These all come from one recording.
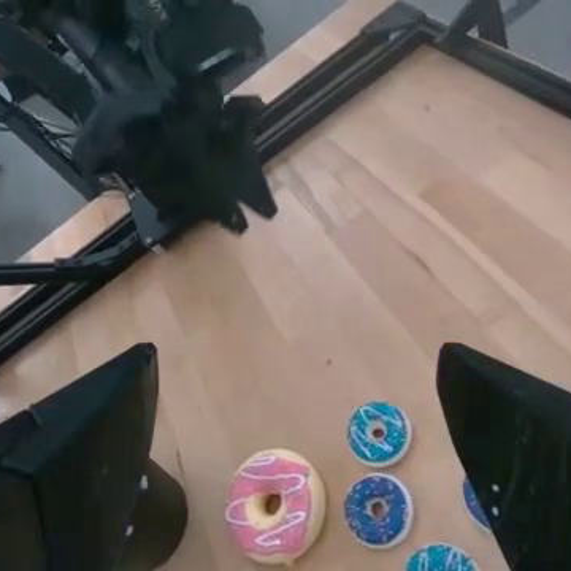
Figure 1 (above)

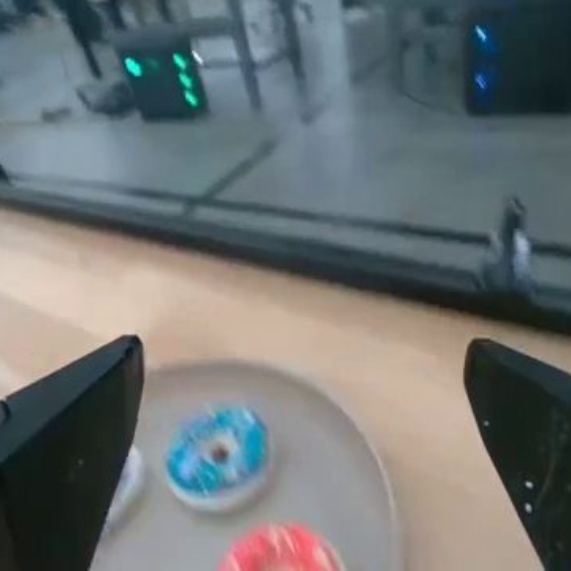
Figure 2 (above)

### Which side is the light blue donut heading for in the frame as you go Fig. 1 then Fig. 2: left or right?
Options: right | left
left

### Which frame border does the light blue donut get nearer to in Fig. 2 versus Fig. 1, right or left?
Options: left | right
left

